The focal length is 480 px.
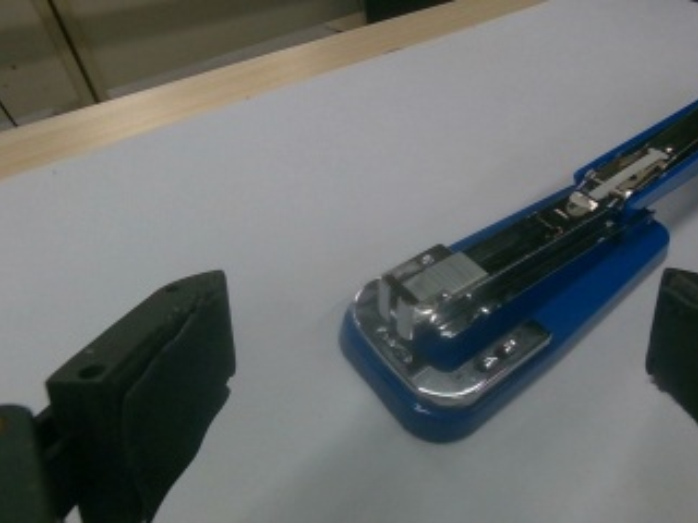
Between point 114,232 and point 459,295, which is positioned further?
point 114,232

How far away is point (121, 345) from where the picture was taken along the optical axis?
0.230ft

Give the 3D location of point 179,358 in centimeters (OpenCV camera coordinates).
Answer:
(-2.6, 1.5, 7.6)

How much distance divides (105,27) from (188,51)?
0.704 feet

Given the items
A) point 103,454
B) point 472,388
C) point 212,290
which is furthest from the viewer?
point 472,388

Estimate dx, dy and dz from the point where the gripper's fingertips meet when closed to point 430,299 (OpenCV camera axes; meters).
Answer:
(0.003, 0.003, 0.016)

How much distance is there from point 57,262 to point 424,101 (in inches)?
8.09

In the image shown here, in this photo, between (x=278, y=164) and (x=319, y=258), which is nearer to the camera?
(x=319, y=258)

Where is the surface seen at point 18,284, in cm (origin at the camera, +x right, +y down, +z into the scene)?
(-12.6, 0.9, 19.3)

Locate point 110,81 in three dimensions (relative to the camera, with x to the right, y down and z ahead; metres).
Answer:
(-0.616, -0.468, 1.283)

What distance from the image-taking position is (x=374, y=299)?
0.504 ft

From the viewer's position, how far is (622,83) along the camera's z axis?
11.43 inches

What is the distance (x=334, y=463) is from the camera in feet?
0.44

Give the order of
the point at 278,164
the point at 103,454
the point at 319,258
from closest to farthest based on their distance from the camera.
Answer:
the point at 103,454 → the point at 319,258 → the point at 278,164

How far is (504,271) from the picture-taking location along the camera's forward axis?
141mm

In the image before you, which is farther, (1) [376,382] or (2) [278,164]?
(2) [278,164]

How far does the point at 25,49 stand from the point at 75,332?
125.2cm

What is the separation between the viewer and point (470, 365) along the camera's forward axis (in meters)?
0.14

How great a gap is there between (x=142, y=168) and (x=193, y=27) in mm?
1286

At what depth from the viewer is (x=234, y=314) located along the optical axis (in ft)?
0.58

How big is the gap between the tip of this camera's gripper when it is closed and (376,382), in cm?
4.6

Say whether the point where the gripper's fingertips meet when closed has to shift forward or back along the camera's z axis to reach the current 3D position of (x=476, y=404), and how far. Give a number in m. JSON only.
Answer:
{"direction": "forward", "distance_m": 0.021}

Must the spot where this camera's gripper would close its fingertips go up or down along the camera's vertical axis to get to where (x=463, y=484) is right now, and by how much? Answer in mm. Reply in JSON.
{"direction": "down", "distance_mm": 54}

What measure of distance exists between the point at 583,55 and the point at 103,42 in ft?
4.11

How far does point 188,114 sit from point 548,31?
275mm

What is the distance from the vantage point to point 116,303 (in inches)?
7.20

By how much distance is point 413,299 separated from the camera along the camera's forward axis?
0.12 metres
